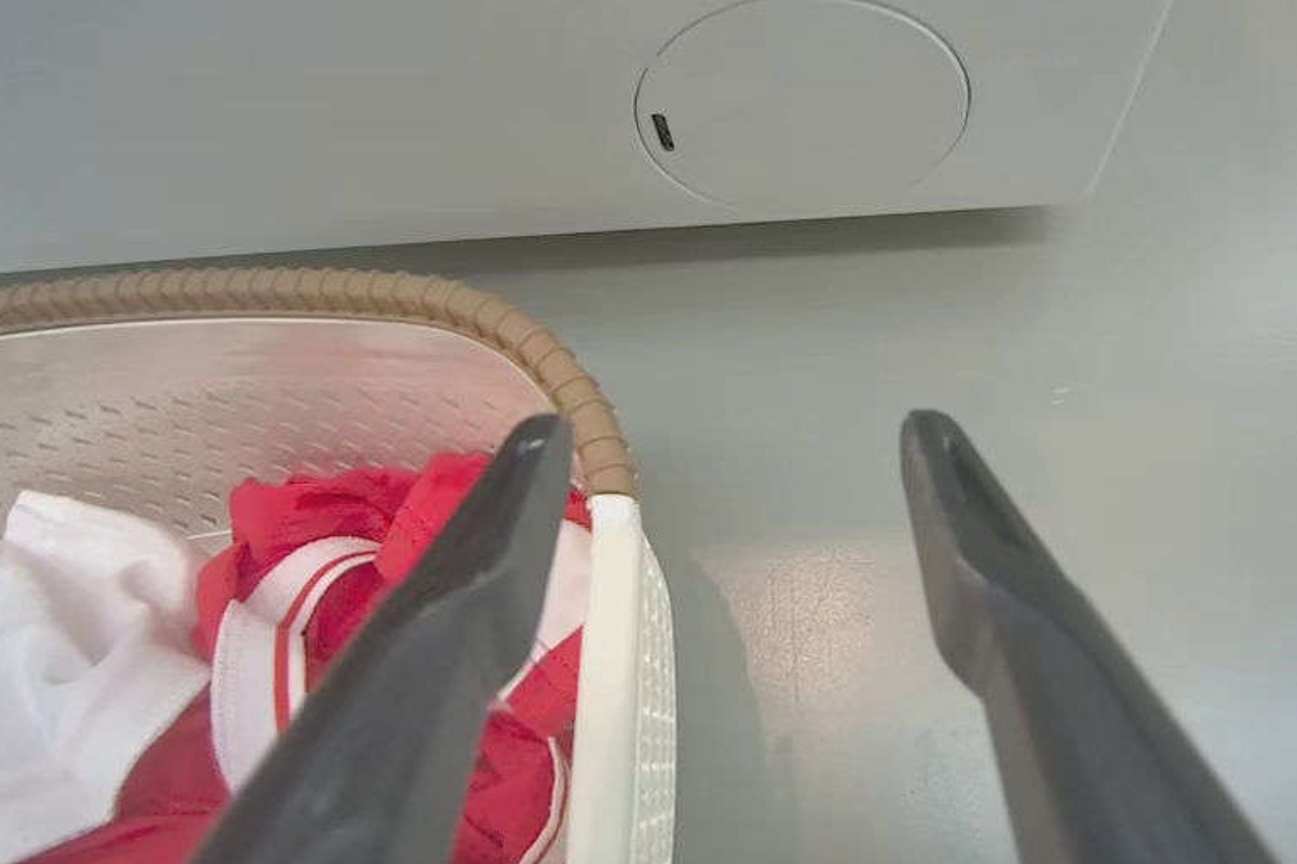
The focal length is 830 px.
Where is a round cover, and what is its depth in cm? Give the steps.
Position in the image: (803, 99)
Edge pixels: (639, 124), (967, 79)
Apparent size = sqrt((967 - 639)^2 + (124 - 79)^2) = 331 px
Physical size: about 10.8 cm
Depth = focal length * physical size / apparent size = 830 * 10.8 / 331 = 27.1 cm
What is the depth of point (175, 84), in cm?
26.0
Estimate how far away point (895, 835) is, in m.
0.283
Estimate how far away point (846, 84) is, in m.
0.266
